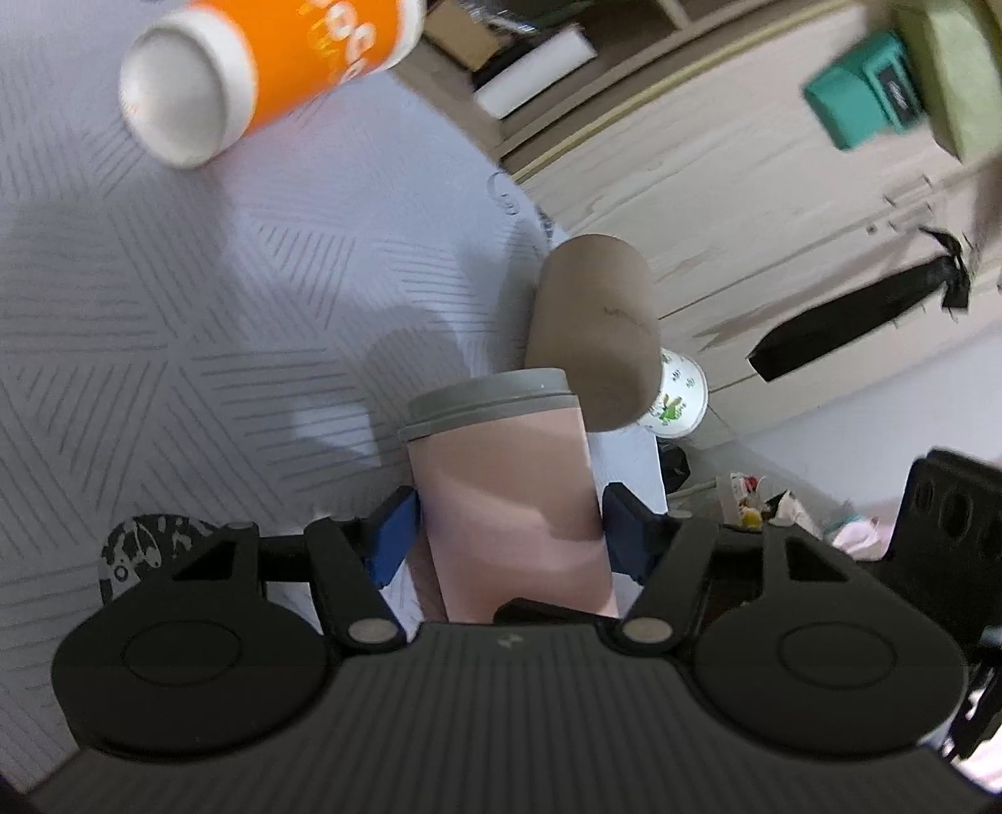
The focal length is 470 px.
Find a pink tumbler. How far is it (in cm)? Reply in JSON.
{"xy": [499, 448], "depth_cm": 13.2}
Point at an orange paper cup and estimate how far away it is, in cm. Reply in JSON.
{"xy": [217, 69], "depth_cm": 9.6}
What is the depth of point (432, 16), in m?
0.498
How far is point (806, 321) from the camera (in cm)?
70.1
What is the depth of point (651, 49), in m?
0.461
